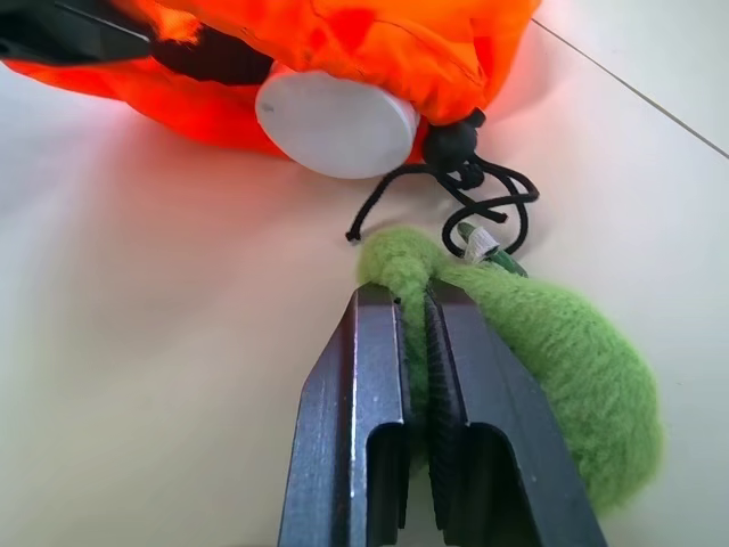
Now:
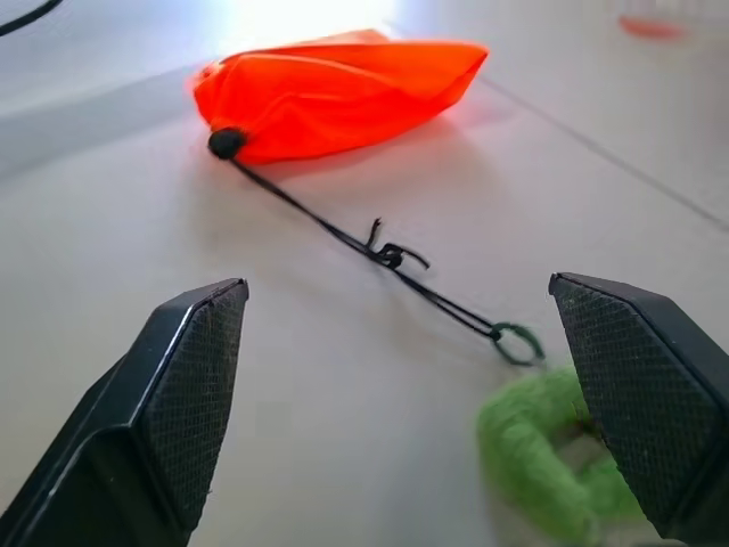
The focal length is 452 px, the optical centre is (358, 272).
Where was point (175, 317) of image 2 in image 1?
on the gripper
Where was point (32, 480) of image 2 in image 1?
on the gripper
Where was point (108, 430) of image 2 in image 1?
on the gripper
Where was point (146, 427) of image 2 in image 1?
on the gripper
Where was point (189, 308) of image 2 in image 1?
on the gripper
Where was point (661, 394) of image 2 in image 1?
on the gripper
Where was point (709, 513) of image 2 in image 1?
on the gripper
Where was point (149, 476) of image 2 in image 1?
on the gripper
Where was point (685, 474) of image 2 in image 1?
on the gripper
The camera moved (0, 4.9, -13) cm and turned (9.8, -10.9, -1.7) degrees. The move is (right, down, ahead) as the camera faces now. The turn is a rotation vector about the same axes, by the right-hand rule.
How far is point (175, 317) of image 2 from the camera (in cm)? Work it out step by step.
In image 1: it moves with the camera, so can't triangulate
Estimated depth: about 7.4 cm
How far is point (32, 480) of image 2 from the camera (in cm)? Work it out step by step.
In image 1: it moves with the camera, so can't triangulate
Estimated depth: about 5.2 cm
